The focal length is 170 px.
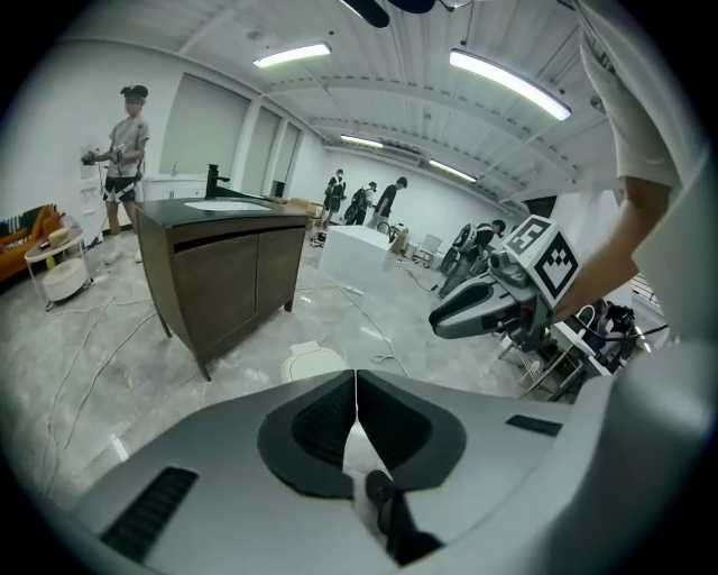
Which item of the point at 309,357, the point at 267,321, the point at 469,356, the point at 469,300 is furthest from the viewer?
the point at 469,356

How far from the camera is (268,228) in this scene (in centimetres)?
71.0

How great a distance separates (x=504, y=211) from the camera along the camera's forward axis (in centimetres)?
373.0

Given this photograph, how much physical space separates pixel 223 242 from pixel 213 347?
477 mm

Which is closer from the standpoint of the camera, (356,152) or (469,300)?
(469,300)

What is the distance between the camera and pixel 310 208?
11.331 feet

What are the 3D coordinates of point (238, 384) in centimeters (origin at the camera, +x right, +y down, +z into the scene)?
(-58.7, 47.1, 68.9)

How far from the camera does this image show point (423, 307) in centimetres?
223.3

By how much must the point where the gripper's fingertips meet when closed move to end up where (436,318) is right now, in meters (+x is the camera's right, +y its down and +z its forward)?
(0.116, -0.011, 0.132)

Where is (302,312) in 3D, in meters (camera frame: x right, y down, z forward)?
(-0.435, 0.180, 1.346)

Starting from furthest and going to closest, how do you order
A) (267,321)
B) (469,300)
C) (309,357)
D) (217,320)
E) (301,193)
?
1. (301,193)
2. (267,321)
3. (217,320)
4. (309,357)
5. (469,300)

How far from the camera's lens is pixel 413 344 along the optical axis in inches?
57.23

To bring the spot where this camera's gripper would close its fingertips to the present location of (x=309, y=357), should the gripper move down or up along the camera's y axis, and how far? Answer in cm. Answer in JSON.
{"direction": "down", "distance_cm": 17.3}

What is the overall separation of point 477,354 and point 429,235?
11.200 feet

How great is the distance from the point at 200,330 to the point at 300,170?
17.495 ft

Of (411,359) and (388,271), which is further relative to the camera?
(388,271)

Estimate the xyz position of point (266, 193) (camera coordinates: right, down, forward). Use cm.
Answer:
(-225.0, -245.5, 366.7)

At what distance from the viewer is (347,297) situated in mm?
1805

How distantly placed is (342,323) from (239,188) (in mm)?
3699

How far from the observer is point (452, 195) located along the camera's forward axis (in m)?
4.138

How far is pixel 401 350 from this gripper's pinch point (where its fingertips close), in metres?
1.347

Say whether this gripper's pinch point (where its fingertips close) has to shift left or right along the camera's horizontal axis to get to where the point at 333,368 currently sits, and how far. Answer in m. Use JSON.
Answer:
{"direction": "left", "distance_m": 0.081}

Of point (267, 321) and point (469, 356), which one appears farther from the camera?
point (469, 356)

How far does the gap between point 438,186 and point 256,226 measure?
528.4 centimetres

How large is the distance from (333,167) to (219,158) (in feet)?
11.368

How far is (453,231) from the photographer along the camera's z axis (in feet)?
14.620

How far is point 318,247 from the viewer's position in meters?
2.934
